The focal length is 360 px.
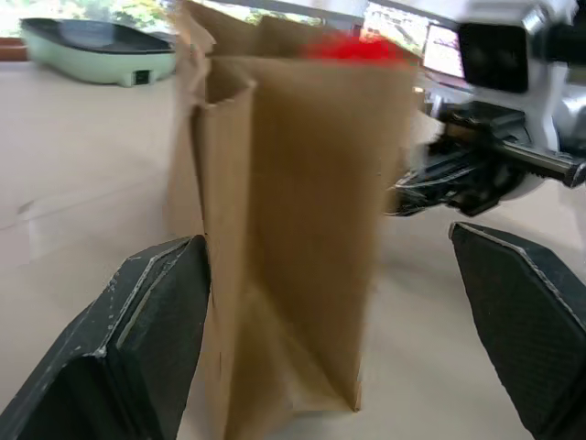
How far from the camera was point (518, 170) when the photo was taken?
0.198 m

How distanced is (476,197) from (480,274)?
14.3 centimetres

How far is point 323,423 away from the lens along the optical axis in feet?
0.523

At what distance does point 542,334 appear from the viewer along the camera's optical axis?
6.4cm

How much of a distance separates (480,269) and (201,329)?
0.069 meters

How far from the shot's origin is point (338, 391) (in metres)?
0.168

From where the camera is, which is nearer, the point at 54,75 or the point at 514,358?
the point at 514,358

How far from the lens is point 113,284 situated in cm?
6.8

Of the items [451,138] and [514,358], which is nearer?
[514,358]

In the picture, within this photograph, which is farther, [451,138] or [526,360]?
[451,138]

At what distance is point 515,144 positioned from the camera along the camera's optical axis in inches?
7.56

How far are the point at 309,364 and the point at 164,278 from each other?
0.395 feet

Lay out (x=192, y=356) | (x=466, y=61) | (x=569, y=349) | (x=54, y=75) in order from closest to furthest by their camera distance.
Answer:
1. (x=569, y=349)
2. (x=192, y=356)
3. (x=466, y=61)
4. (x=54, y=75)

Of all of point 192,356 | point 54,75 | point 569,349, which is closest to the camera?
point 569,349

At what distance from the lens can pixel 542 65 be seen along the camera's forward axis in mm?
176

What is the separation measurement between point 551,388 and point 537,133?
0.175 meters

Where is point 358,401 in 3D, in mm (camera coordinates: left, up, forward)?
(-30, -83, 165)

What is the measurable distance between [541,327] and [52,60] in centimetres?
59.8

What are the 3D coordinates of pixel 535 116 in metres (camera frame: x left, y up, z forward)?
(-0.130, 0.056, 0.192)

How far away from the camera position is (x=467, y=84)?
0.207 meters

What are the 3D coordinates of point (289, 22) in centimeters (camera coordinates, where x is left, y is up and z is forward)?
(0.2, 9.0, 16.3)

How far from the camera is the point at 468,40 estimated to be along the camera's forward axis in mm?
186

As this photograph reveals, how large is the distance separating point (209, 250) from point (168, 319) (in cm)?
3.9
